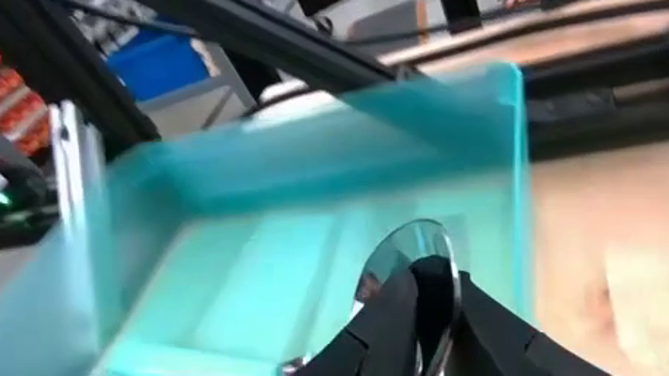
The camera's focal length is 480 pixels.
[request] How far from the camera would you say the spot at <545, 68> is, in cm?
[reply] Close to 27.7 cm.
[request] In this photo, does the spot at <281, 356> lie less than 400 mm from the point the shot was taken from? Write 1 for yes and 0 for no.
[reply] 1
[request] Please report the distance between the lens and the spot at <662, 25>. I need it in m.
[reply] Close to 0.285 m.
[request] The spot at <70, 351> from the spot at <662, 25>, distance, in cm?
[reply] Looks like 39.3 cm.
